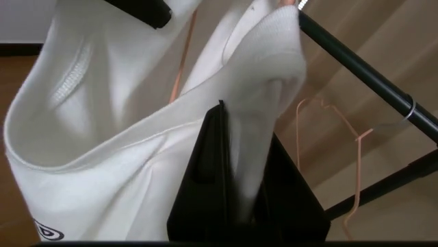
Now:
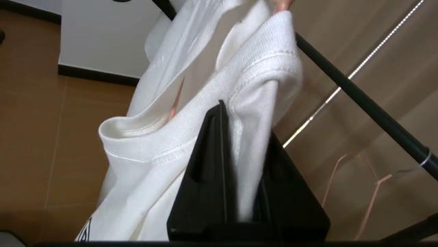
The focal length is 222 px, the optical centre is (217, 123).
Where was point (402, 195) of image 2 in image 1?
[359, 128]
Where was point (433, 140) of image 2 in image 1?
[385, 72]
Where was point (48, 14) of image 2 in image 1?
out of view
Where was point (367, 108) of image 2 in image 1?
[343, 57]
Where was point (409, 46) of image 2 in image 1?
out of view
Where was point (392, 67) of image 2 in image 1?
out of view
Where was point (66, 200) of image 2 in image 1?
out of view
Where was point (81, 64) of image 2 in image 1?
out of view
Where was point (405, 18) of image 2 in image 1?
out of view
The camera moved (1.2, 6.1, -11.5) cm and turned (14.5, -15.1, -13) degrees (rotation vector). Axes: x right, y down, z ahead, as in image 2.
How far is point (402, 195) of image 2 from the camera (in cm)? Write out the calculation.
In image 1: (359, 128)
Lens distortion: small
Corrected for the turn = (359, 128) rotated by (-14.5, 15.1, 13) degrees = (461, 246)
Parallax in x = 461 - 402 = 59 px
Pixels from centre = 461 - 217 = 244 px
Depth = (focal length * move right - pixels from centre * move ahead) / parallax = (222 * 1.2 - 244 * (-11.5)) / 59 = (266.4 - (-2806)) / 59 = 3072.4 / 59 = 52.1 cm
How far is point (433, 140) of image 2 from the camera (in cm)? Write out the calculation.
In image 1: (385, 72)
Lens distortion: small
Corrected for the turn = (385, 72) rotated by (-14.5, 15.1, 13) degrees = (505, 181)
Parallax in x = 505 - 433 = 72 px
Pixels from centre = 505 - 217 = 288 px
Depth = (focal length * move right - pixels from centre * move ahead) / parallax = (222 * 1.2 - 288 * (-11.5)) / 72 = (266.4 - (-3312)) / 72 = 3578.4 / 72 = 49.7 cm
